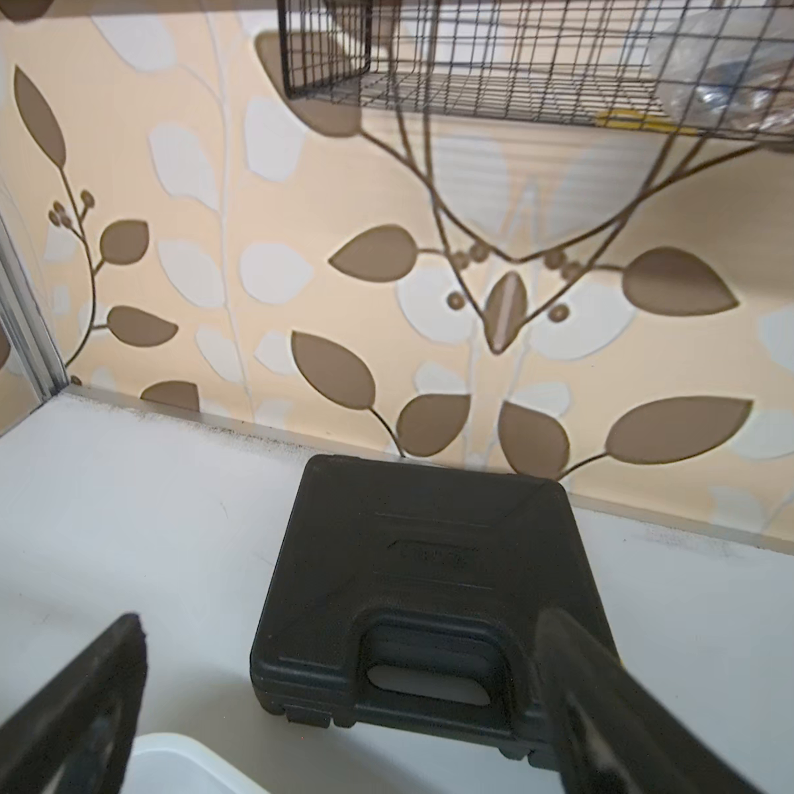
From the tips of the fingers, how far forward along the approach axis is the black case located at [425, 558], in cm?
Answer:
around 17.9 cm
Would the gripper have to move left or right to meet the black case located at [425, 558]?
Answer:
right
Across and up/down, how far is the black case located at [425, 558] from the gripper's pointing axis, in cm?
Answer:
right 6.4 cm / down 16.2 cm
